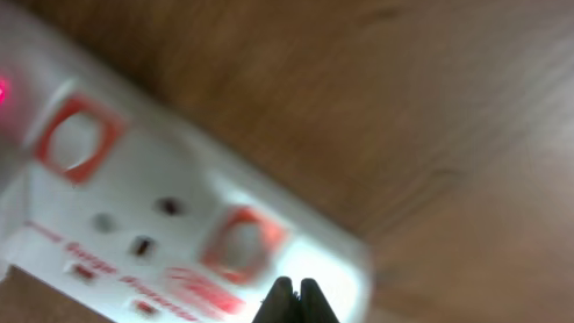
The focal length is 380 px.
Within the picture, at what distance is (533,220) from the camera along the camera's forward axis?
13.1cm

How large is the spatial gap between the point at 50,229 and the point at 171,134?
0.049 m

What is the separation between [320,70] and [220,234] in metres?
0.060

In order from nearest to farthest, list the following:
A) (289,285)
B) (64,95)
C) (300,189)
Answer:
(289,285), (64,95), (300,189)

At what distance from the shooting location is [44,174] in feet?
0.378

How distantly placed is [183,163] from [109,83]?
0.033 meters

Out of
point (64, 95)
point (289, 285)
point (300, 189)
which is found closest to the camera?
point (289, 285)

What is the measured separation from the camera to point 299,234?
11.9cm

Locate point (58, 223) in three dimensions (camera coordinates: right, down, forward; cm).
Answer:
(-7.1, 1.9, 11.9)

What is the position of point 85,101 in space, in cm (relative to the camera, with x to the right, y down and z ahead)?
(-5.8, -1.7, 11.0)

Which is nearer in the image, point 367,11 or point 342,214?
point 367,11

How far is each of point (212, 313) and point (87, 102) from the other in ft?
0.254

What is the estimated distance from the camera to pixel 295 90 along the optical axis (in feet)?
0.400

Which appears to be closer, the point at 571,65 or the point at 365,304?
the point at 571,65

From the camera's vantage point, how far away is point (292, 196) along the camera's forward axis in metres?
0.126

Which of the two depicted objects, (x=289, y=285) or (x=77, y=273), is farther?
(x=77, y=273)

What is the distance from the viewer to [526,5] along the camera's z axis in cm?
10.6

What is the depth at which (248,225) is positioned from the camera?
11.9cm

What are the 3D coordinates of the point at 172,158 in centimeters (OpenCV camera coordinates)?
(-3.4, -0.1, 11.4)

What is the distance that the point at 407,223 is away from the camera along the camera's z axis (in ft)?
0.449

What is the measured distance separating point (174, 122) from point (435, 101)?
8.3cm

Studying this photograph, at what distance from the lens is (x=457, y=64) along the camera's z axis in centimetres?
11.4

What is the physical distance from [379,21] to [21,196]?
12.1cm
